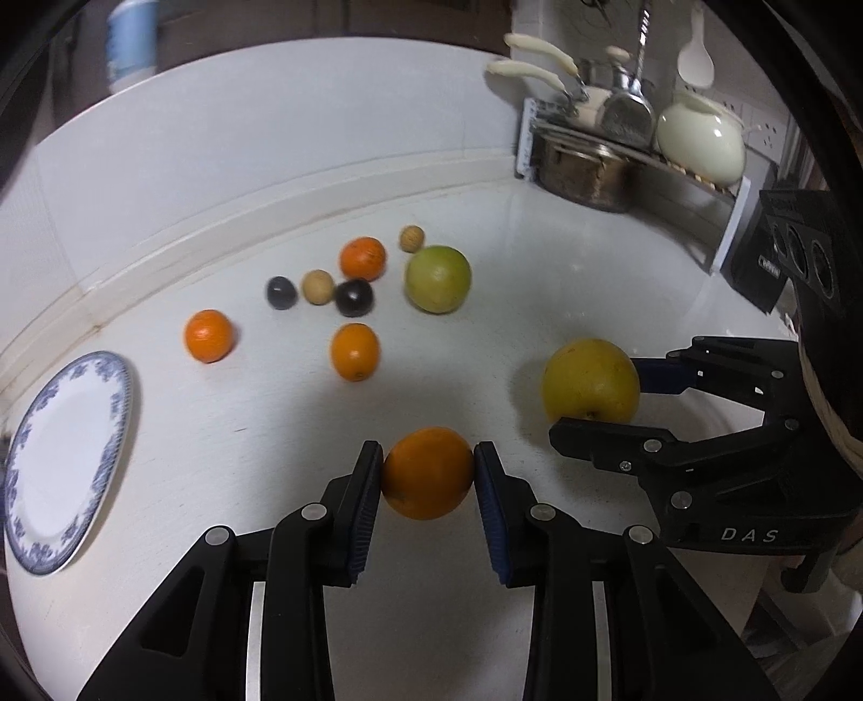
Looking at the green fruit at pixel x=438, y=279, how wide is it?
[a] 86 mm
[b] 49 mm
b
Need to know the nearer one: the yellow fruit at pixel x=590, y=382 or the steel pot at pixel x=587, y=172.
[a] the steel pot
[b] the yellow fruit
b
